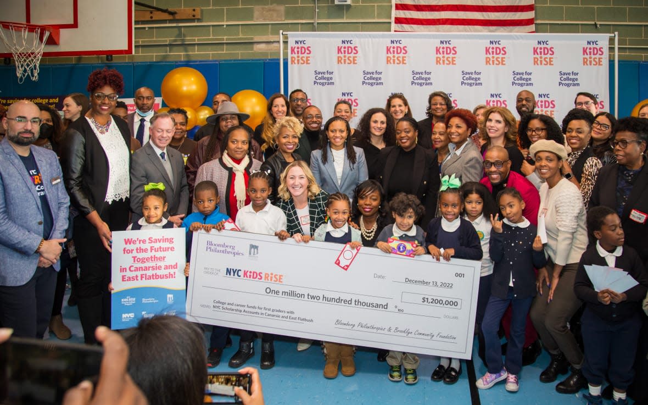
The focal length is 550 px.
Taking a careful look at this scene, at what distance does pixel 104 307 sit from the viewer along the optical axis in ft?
15.5

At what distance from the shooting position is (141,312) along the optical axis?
4.48 m

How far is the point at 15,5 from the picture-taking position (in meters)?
8.16

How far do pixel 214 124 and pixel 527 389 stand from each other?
14.5ft

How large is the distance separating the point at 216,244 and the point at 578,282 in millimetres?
2755

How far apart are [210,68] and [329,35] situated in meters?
2.62

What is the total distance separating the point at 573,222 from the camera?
416 cm

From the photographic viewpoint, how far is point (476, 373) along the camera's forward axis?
454cm

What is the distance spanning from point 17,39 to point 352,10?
17.9 feet

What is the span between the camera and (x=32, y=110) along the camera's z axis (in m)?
3.88

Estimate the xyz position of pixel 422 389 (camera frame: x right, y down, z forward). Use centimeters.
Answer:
(76, 144, 428)

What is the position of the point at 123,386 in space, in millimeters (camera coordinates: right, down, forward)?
(-338, 310, 934)

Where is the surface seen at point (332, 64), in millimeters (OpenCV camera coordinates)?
(133, -2155, 8672)

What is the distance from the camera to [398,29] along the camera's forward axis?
31.4 ft

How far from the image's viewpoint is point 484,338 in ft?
14.1

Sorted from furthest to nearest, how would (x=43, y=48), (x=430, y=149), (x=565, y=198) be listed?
(x=43, y=48) → (x=430, y=149) → (x=565, y=198)

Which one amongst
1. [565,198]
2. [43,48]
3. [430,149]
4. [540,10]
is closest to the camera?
[565,198]

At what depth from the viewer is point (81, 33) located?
8102 mm

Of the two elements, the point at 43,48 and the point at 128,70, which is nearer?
the point at 43,48

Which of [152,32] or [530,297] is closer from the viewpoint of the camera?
[530,297]

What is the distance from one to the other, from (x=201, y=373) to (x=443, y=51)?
8003 mm

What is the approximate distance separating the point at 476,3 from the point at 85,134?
7.26 m

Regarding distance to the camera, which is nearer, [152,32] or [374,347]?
[374,347]
